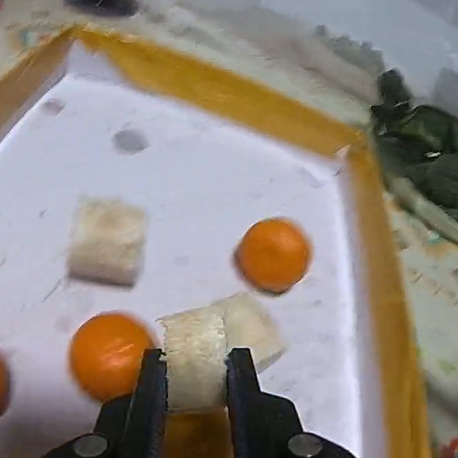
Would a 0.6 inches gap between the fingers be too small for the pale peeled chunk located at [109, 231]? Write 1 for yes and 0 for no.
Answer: 1
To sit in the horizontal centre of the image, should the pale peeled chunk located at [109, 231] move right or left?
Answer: Right.
